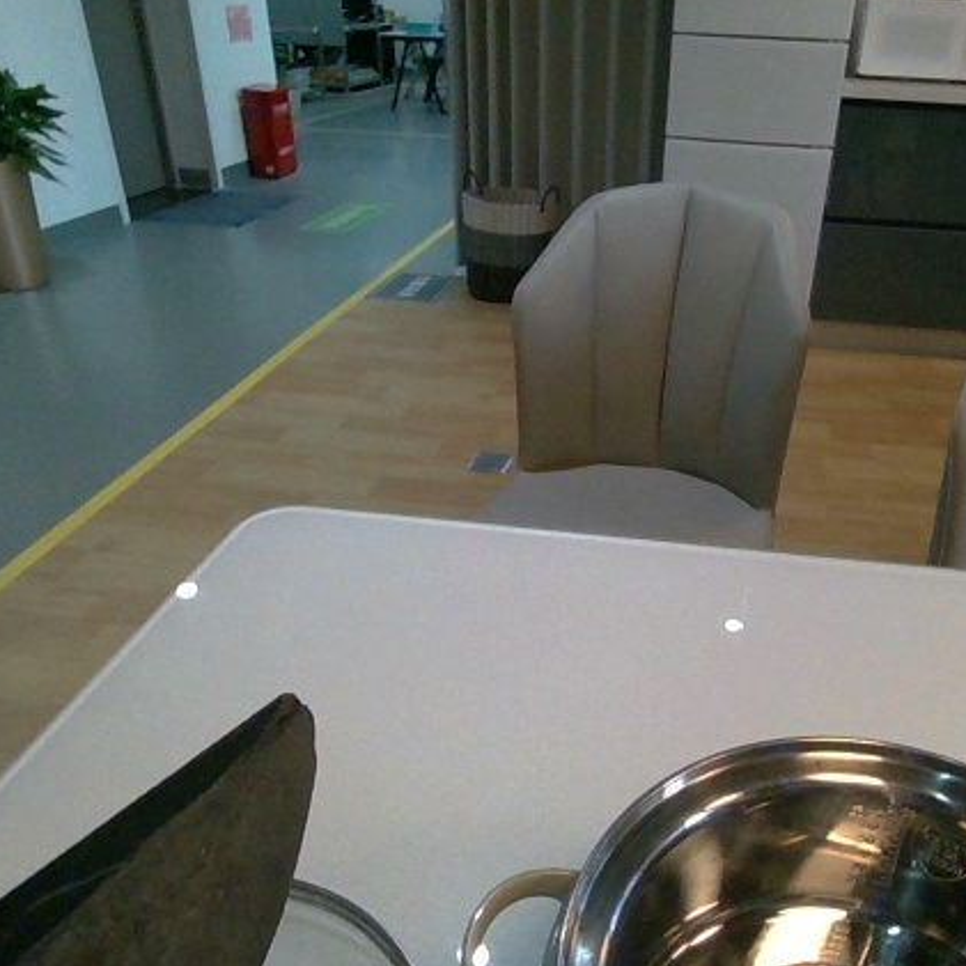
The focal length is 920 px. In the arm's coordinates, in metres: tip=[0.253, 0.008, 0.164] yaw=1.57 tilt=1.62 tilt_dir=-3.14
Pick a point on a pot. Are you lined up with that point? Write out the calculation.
Pot: at (882, 840)
Going straight down, the gripper lands: below the image
Gap right in the image: about 0.116 m
Gap up in the image: about 0.205 m
Image right, in the arm's axes = (cos(yaw), sin(yaw)) = (cos(1.57), sin(1.57)) = (0.001, 1.000)
Image up, in the arm's axes = (-sin(yaw), cos(yaw)) = (-1.000, 0.001)
Move = gap right * image right + gap up * image up = 0.116 * (0.001, 1.000) + 0.205 * (-1.000, 0.001) = (-0.205, 0.116) m
Target = tip + move = (0.253, 0.008) + (-0.205, 0.116) = (0.048, 0.124) m
Distance to move = sqrt((-0.205)^2 + 0.116^2) = 0.236 m
Lined up (within 0.02 m)? 0.236 >= 0.02, so no
